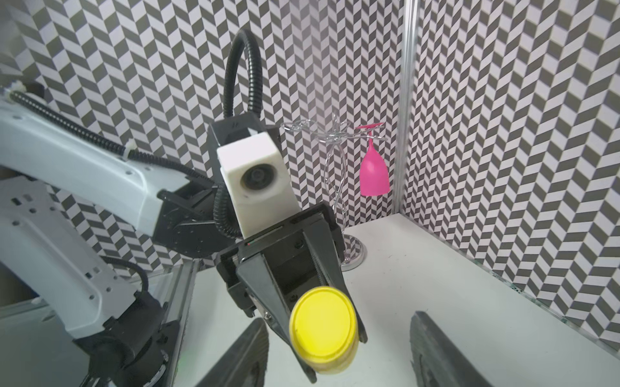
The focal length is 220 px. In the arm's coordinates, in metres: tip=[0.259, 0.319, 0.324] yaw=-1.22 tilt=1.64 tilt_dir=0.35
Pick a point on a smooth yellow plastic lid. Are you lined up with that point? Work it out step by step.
Smooth yellow plastic lid: pixel (322, 329)
Going straight down, the gripper lands at: (336, 346)
Error right in the image ≈ -0.006 m
Error up in the image ≈ 0.006 m
Image right, in the arm's axes = (cos(yaw), sin(yaw)) = (cos(-1.22), sin(-1.22)) = (0.344, -0.939)
Image up, in the arm's axes = (-sin(yaw), cos(yaw)) = (0.939, 0.344)
Move = error right × image right + error up × image up = -0.006 × (0.344, -0.939) + 0.006 × (0.939, 0.344) = (0.004, 0.008) m
New position = tip + move = (0.259, 0.319) + (0.004, 0.008) = (0.263, 0.327) m
Length of the move = √(0.004² + 0.008²) = 0.009 m
Lined up (within 0.02 m)? 0.009 < 0.02, so yes
